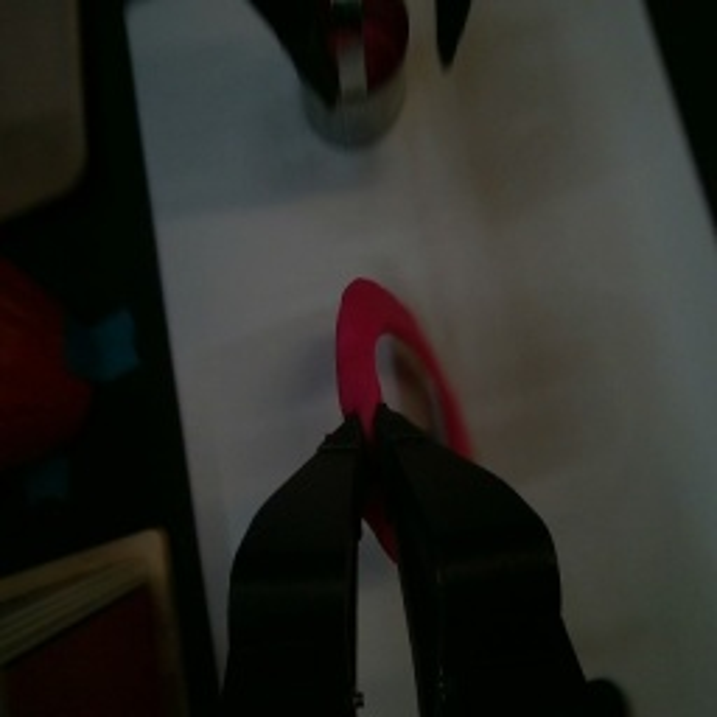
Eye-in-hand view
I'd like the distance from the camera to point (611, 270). 0.223 m
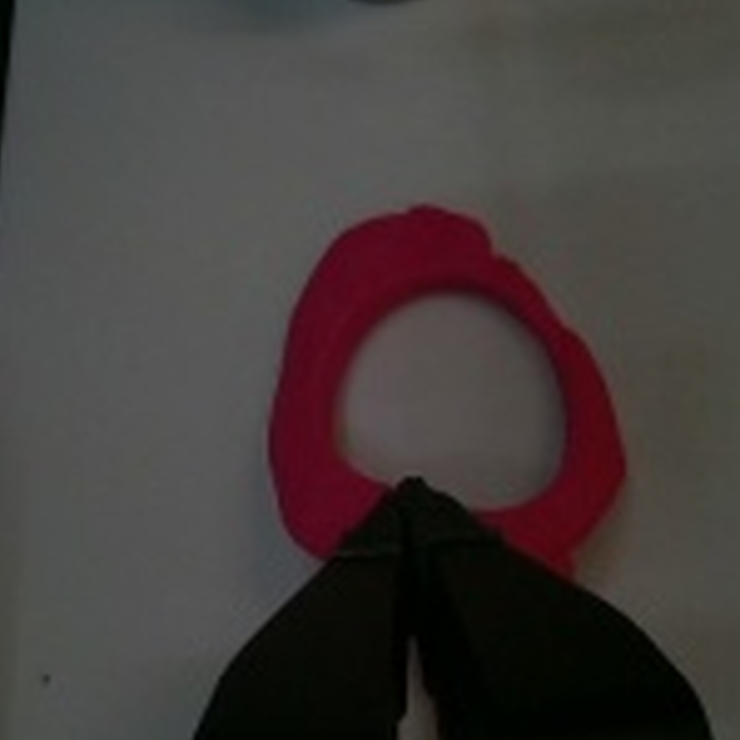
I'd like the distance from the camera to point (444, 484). 0.188 m
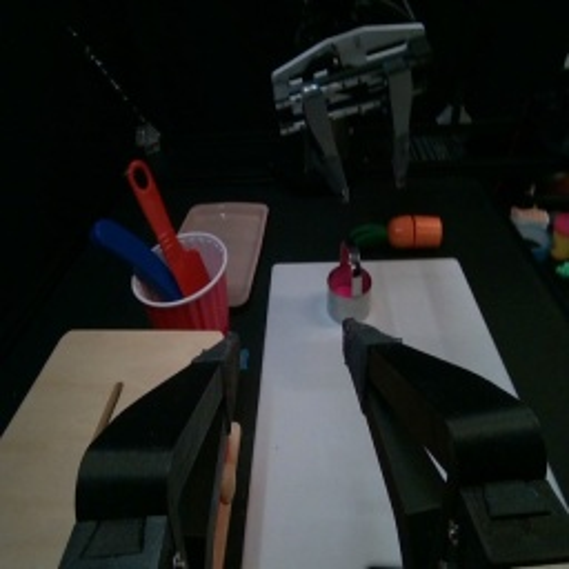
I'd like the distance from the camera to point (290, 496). 0.314 m
